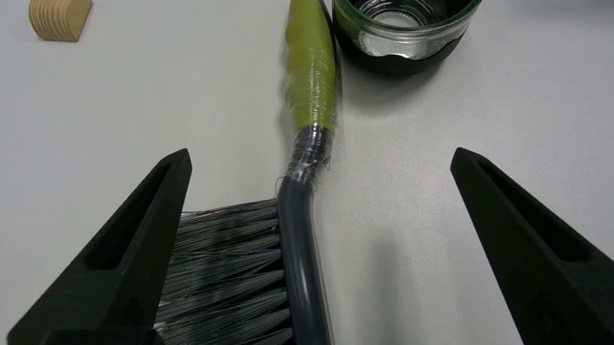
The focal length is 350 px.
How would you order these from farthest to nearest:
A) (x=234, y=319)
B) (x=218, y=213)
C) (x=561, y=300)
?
(x=218, y=213)
(x=234, y=319)
(x=561, y=300)

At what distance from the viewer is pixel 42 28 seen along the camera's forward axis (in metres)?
0.240

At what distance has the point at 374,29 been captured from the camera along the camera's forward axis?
0.551 ft

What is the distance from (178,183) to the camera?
0.345ft

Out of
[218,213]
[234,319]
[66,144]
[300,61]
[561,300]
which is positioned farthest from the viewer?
[66,144]

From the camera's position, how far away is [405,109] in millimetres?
200

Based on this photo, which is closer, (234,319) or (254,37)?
(234,319)

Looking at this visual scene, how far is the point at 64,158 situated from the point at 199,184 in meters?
0.094

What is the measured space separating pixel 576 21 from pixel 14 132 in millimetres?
359

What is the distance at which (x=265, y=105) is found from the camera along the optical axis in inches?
8.32

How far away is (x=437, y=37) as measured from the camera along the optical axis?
167mm

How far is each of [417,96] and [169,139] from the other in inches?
5.97

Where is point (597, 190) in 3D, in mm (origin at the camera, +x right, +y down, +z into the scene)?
(145, 9, 174)

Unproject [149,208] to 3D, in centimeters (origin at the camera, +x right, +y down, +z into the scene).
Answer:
(-4.1, 0.9, 8.9)

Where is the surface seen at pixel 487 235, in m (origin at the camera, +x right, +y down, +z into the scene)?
(0.052, 0.018, 0.099)

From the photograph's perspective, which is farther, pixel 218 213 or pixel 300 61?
pixel 300 61

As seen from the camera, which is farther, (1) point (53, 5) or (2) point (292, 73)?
(1) point (53, 5)

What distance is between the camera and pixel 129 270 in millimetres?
73

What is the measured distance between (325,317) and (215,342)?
4.5 cm

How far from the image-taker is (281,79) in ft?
0.708

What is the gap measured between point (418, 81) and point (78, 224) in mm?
218

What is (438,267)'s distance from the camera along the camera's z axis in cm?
17.2

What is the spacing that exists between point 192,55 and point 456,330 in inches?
8.75
